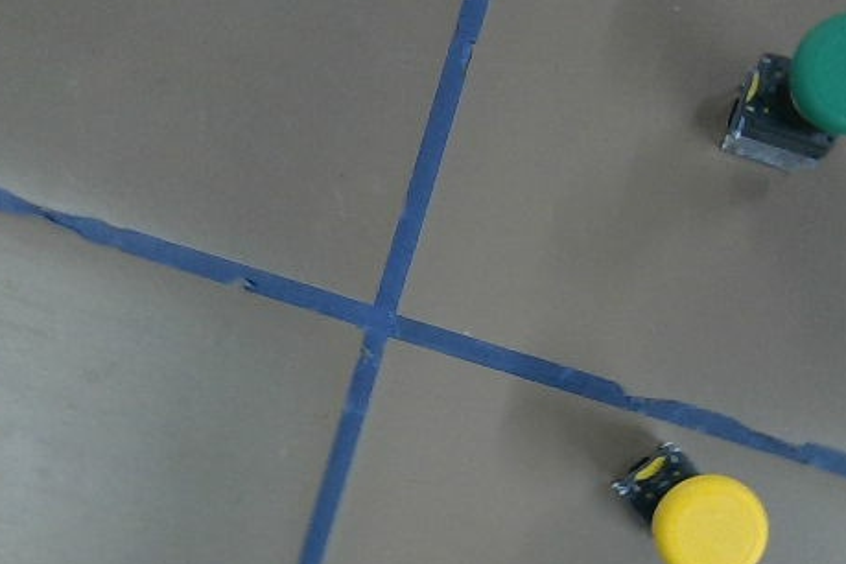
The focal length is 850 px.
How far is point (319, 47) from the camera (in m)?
0.346
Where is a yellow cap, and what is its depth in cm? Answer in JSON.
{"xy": [710, 524], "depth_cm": 28.6}
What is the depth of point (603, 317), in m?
0.356
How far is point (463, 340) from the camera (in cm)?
35.7
